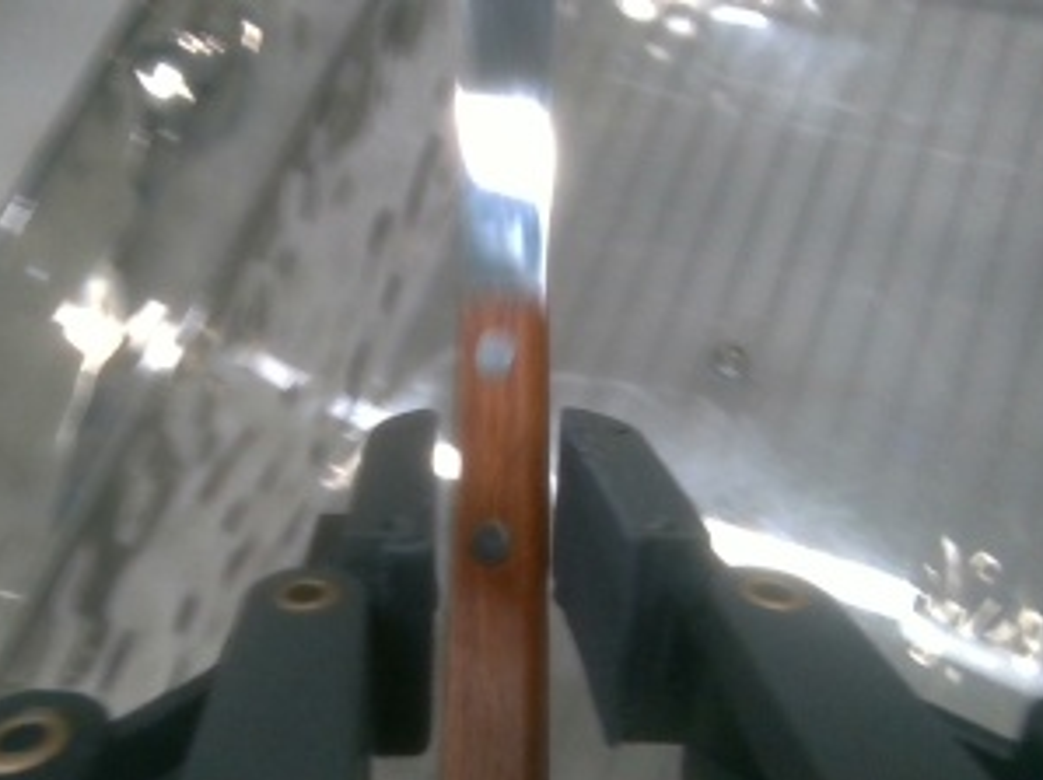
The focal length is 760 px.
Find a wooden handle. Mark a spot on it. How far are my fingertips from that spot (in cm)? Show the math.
Where the fingertips would meet: pixel (489, 464), depth: about 11.2 cm
Wooden handle: pixel (495, 743), depth: about 8.6 cm
Ahead = object depth - fingertip depth = 8.6 - 11.2 = -2.6 cm
Right of the fingertips: about -0.1 cm
Down from the fingertips: about 3.0 cm
Distance = sqrt(ahead^2 + right^2 + down^2) = sqrt((-2.6)^2 + (-0.1)^2 + 3.0^2) = 4.0 cm
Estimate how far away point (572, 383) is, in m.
0.179
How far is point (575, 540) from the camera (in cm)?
8.4
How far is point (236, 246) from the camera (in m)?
0.204
